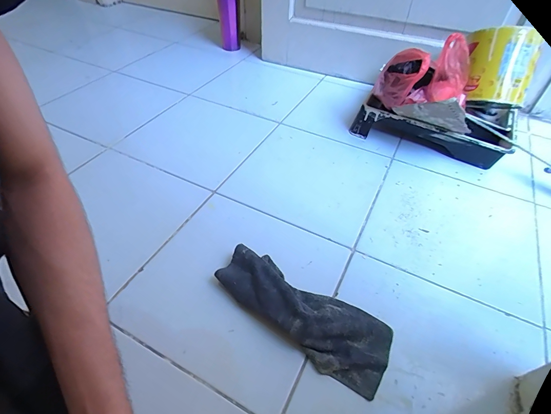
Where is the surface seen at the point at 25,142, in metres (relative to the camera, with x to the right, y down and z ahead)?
(-0.212, -0.055, 0.269)

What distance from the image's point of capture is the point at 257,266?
0.485m

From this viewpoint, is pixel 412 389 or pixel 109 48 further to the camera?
pixel 109 48

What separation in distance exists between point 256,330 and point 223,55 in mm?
1034

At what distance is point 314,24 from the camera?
0.983 m

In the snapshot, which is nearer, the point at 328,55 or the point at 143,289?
the point at 143,289

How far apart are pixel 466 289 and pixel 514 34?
542 mm

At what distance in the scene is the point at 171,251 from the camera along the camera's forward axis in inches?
21.87

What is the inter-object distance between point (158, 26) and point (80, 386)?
4.750 feet

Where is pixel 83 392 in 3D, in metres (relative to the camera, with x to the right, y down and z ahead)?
(-0.178, 0.171, 0.293)

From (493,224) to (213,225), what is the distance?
1.773 ft

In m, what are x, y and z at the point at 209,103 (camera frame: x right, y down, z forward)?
(-0.195, -0.303, 0.929)

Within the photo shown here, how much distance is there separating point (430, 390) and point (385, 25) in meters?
0.927

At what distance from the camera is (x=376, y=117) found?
763 millimetres

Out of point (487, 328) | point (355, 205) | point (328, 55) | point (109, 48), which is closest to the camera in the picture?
point (487, 328)

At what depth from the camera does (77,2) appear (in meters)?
1.427

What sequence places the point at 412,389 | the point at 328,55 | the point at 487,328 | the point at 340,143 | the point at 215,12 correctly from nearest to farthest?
the point at 412,389, the point at 487,328, the point at 340,143, the point at 328,55, the point at 215,12

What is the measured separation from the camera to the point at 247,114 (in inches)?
34.07

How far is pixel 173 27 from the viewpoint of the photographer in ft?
4.318

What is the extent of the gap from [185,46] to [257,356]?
1157 millimetres

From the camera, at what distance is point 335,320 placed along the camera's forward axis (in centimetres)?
44.0

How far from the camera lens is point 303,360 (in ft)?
1.415

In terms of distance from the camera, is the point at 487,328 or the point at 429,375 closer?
the point at 429,375
